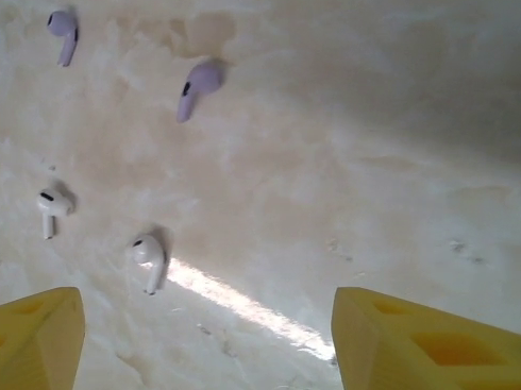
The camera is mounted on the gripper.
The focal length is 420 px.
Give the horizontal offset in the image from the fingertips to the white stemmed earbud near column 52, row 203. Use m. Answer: 0.093 m to the left.
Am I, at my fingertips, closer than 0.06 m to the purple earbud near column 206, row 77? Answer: No.
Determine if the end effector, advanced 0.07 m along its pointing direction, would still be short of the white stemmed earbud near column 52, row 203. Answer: Yes.
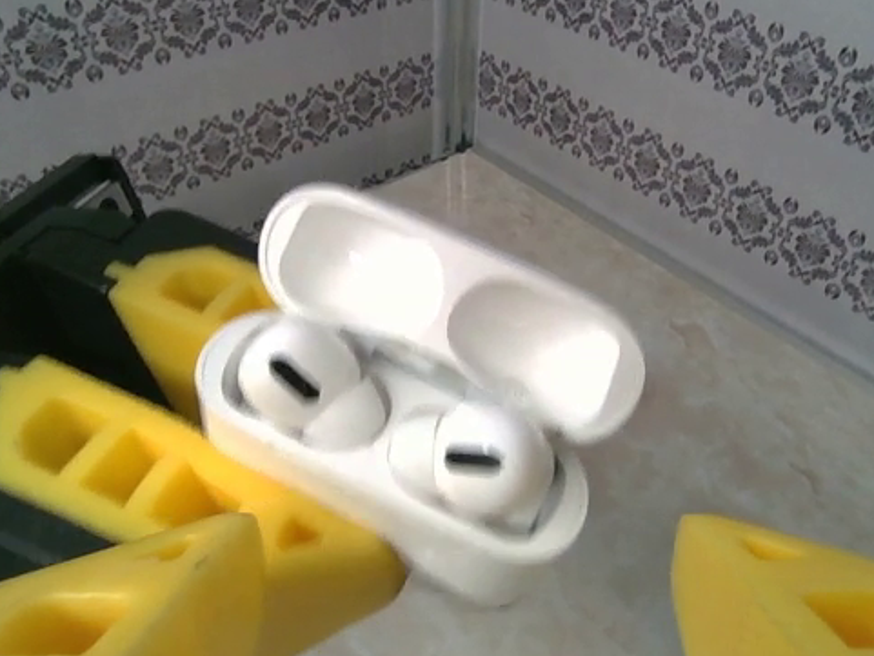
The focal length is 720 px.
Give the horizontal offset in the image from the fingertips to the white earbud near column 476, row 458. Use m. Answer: 0.001 m to the right.
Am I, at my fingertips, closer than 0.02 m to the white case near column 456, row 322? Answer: No.
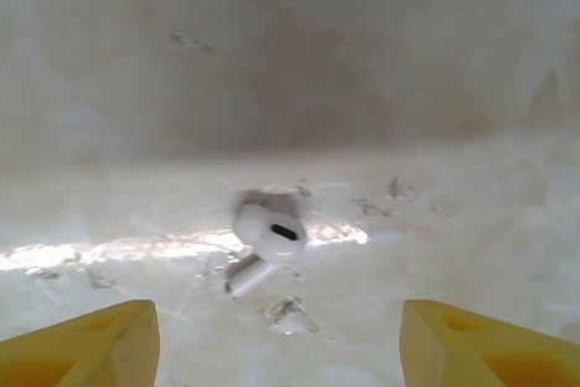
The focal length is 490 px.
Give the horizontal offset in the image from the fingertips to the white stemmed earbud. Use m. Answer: 0.001 m to the left.
